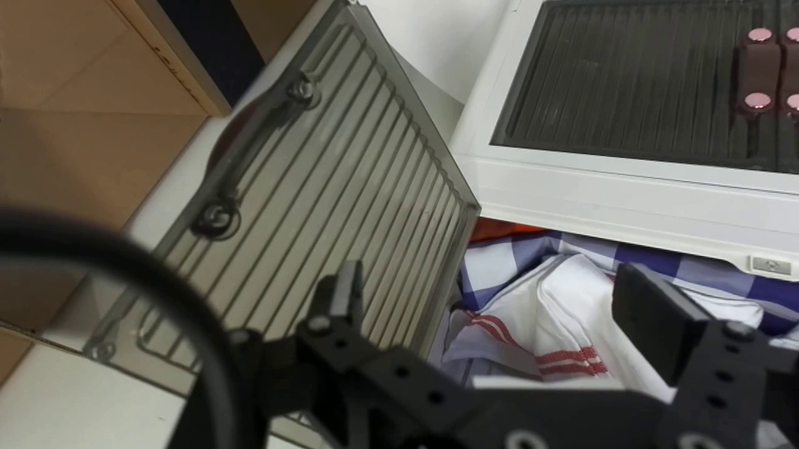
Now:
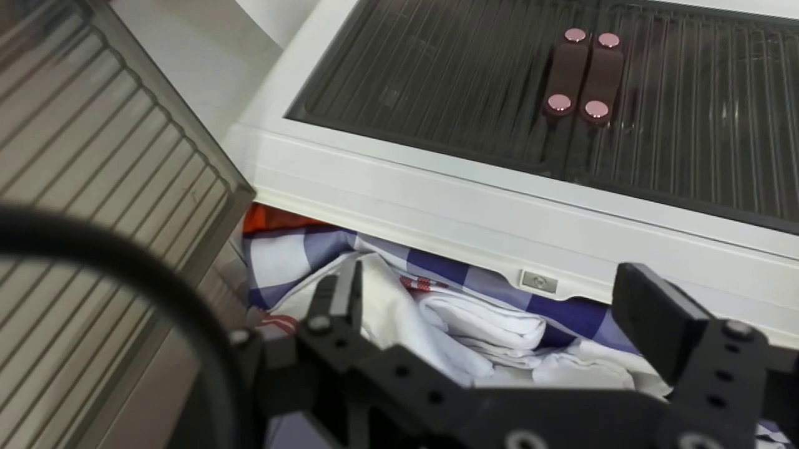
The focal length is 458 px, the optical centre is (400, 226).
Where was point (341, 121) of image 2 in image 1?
[541, 142]
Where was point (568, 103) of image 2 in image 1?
[767, 100]
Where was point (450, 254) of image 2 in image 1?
[672, 246]
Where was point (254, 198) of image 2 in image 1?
[480, 213]
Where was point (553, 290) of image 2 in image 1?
[788, 272]
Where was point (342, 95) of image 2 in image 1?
[537, 119]
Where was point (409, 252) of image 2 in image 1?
[617, 250]
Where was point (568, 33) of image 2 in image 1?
[752, 34]
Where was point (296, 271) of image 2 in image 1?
[505, 275]
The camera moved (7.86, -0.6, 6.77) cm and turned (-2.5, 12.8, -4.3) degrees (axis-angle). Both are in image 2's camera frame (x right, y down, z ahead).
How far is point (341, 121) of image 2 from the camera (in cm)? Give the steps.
Same point in image 1: (541, 142)
Lens distortion: small
Without the rotation = (541, 142) rotated by (2.5, -12.8, 4.3) degrees = (442, 132)
Disparity in x = 442 - 341 = 101 px
Pixels from centre = 442 - 400 = 42 px
Depth = (focal length * move right - pixels from centre * move ahead) / disparity = (458 * 7.86 - 42 * 6.77) / 101 = (3599.88 - 284.34) / 101 = 3315.54 / 101 = 32.8 cm
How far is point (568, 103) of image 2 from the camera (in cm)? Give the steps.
Same point in image 1: (767, 100)
Lens distortion: small
Without the rotation = (767, 100) rotated by (2.5, -12.8, 4.3) degrees = (633, 118)
Disparity in x = 633 - 568 = 65 px
Pixels from centre = 633 - 400 = 233 px
Depth = (focal length * move right - pixels from centre * move ahead) / disparity = (458 * 7.86 - 233 * 6.77) / 65 = (3599.88 - 1577.41) / 65 = 2022.47 / 65 = 31.1 cm
